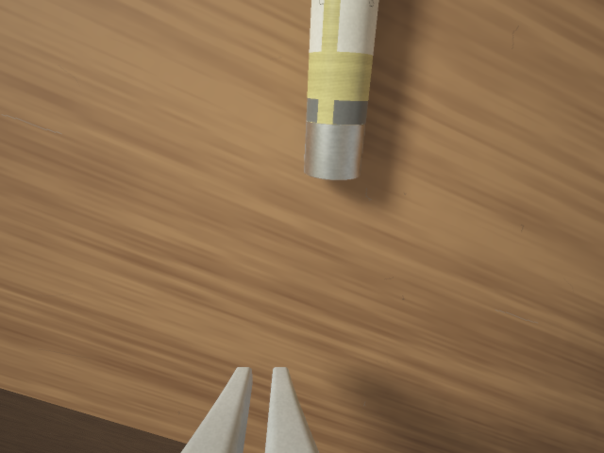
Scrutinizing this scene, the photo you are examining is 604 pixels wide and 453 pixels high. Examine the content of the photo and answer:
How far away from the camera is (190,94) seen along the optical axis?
115 mm

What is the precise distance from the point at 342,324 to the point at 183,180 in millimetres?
85

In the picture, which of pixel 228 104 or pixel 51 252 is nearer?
pixel 228 104

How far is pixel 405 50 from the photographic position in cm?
10.8

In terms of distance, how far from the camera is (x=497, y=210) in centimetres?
12.7

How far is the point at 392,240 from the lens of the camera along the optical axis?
5.21 inches

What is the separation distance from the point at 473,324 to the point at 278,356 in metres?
0.084

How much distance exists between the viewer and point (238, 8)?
105 mm

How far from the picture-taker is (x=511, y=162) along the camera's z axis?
121 millimetres

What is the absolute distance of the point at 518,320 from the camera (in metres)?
0.145

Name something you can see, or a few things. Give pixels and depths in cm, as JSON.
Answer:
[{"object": "battery", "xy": [338, 86], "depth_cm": 9.6}]

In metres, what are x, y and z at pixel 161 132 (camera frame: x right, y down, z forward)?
(-0.048, -0.032, 0.119)

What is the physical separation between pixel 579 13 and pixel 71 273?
0.197m

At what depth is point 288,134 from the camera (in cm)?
11.9

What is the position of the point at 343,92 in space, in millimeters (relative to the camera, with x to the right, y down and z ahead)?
(12, -37, 96)

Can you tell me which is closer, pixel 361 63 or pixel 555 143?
pixel 361 63

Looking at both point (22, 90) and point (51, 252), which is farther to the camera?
point (51, 252)

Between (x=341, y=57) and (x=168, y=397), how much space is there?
162 mm
